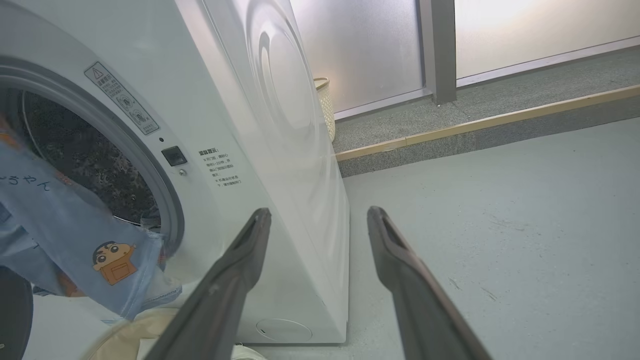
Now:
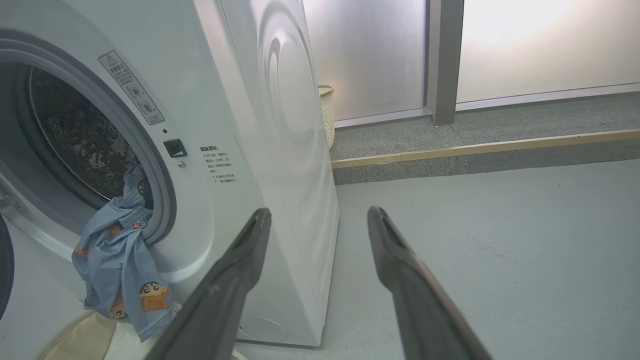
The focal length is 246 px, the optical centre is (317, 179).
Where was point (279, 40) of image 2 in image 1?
[268, 34]
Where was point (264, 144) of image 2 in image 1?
[265, 141]
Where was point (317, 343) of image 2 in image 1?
[342, 339]
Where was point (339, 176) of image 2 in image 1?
[345, 168]
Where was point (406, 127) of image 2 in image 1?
[407, 111]
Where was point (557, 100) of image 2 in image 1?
[561, 64]
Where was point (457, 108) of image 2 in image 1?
[458, 84]
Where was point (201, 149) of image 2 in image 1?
[200, 153]
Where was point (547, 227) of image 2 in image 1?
[566, 195]
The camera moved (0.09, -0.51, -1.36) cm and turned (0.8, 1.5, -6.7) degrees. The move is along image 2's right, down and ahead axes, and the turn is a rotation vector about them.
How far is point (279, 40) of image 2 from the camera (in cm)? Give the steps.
Same point in image 1: (268, 34)
Lens distortion: small
Corrected for the turn = (268, 34) rotated by (-0.8, -1.5, 6.7) degrees = (279, 33)
Shift in y = 33 - 40 = -7 px, too small to triangulate
Depth ≈ 38.9 cm
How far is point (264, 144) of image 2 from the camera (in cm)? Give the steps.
Same point in image 1: (265, 141)
Lens distortion: small
Corrected for the turn = (265, 141) rotated by (-0.8, -1.5, 6.7) degrees = (263, 138)
Shift in y = 138 - 144 = -6 px, too small to triangulate
Depth ≈ 32.5 cm
